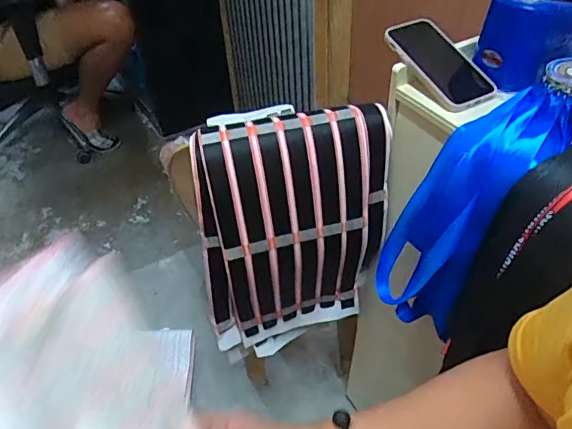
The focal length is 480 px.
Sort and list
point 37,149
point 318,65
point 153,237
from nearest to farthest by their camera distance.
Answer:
point 318,65 → point 153,237 → point 37,149

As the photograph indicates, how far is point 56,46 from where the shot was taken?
150.0 cm

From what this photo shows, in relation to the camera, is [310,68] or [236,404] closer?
[236,404]

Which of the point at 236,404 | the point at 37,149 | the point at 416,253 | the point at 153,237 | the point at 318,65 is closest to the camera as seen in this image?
the point at 416,253

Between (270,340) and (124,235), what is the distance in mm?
883

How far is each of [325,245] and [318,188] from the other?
8.6cm

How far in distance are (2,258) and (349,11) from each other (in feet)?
4.028

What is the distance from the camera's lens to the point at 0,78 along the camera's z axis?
1.564 metres

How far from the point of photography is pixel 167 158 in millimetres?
728

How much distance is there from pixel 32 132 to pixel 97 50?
522 mm

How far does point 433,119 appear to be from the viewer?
56.7 cm

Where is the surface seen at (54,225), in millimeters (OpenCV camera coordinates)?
(-756, 37, 1565)

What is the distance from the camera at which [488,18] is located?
1.987ft

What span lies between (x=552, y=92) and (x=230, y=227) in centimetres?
40.6

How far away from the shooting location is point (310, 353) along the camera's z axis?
117.1cm

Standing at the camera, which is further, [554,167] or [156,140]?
[156,140]

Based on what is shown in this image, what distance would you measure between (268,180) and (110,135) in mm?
1378

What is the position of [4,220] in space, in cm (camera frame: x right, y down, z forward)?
(-91.2, 1.9, 155.1)

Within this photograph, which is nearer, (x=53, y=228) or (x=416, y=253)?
(x=416, y=253)

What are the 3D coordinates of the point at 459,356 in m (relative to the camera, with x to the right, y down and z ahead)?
(0.214, 0.175, 0.589)

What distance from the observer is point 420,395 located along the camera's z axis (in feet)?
1.283

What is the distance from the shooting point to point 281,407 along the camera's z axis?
1.124 m

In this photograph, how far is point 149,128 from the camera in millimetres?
1875
